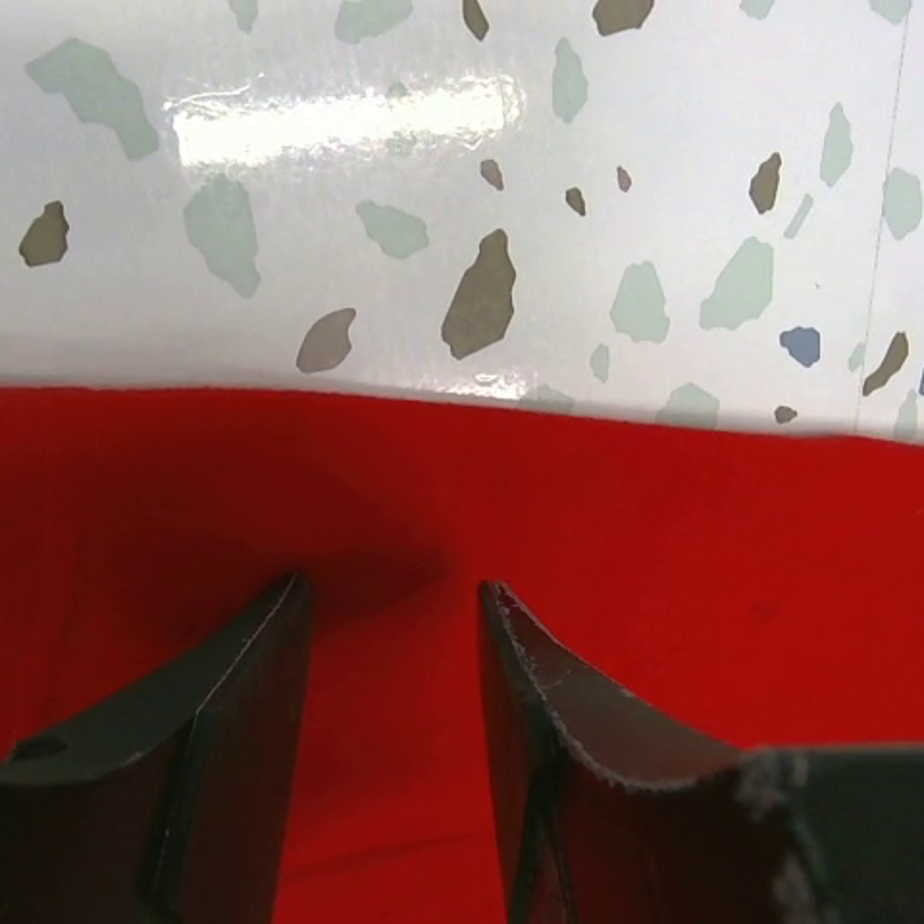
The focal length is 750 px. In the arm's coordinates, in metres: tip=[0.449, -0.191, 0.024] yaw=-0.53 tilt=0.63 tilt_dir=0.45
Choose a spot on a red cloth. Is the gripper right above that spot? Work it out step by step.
Red cloth: pixel (780, 588)
Where the gripper would land: (378, 576)
Offset right in the image ≈ 0.115 m
Offset up in the image ≈ -0.026 m
Image right, in the arm's axes = (cos(yaw), sin(yaw)) = (cos(-0.53), sin(-0.53)) = (0.863, -0.506)
Image up, in the arm's axes = (-sin(yaw), cos(yaw)) = (0.506, 0.863)
Move = offset right × image right + offset up × image up = 0.115 × (0.863, -0.506) + (-0.026) × (0.506, 0.863) = (0.086, -0.081) m
New position = tip + move = (0.449, -0.191) + (0.086, -0.081) = (0.535, -0.272) m
Length of the move = √(0.086² + (-0.081)²) = 0.118 m
Lined up (within 0.02 m)? 0.118 ≥ 0.02, so no
